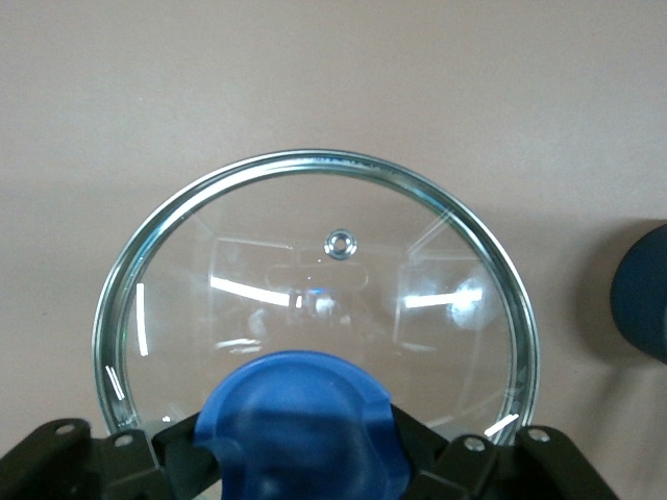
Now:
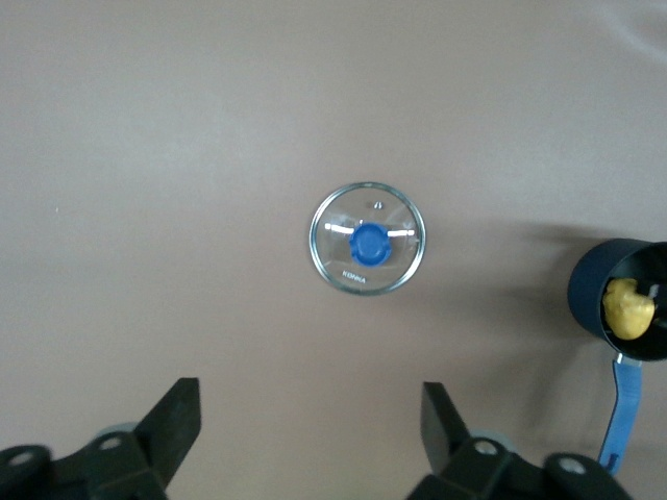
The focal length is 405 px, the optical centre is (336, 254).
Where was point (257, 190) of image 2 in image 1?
[167, 151]
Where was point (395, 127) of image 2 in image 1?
[364, 56]
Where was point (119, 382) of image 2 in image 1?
out of view
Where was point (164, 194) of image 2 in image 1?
[32, 158]
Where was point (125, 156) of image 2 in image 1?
out of view
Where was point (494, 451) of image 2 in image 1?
on the gripper
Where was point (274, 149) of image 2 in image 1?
[188, 91]
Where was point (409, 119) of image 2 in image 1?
[384, 44]
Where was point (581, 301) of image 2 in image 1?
[635, 310]
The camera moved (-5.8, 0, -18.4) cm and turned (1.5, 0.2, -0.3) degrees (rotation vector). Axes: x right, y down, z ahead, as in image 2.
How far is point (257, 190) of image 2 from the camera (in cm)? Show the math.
Same point in image 1: (167, 151)
Lens distortion: small
Corrected for the turn = (167, 151) rotated by (-1.5, -0.2, 0.3) degrees = (167, 161)
Parallax in x = 167 - 257 = -90 px
Pixels from centre = 167 - 336 = -169 px
Depth = (focal length * move right - pixels from centre * move ahead) / parallax = (405 * (-5.8) - (-169) * (-18.4)) / (-90) = (-2349 - 3109.6) / (-90) = -5458.6 / (-90) = 60.7 cm
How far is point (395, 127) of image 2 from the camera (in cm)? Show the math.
Same point in image 1: (364, 56)
Lens distortion: small
Corrected for the turn = (364, 56) rotated by (-1.5, -0.2, 0.3) degrees = (363, 69)
Parallax in y = 69 - 127 = -58 px
Pixels from centre = 69 - 254 = -185 px
Depth = (focal length * move down - pixels from centre * move ahead) / parallax = (405 * 0 - (-185) * (-18.4)) / (-58) = (0 - 3404) / (-58) = -3404 / (-58) = 58.7 cm
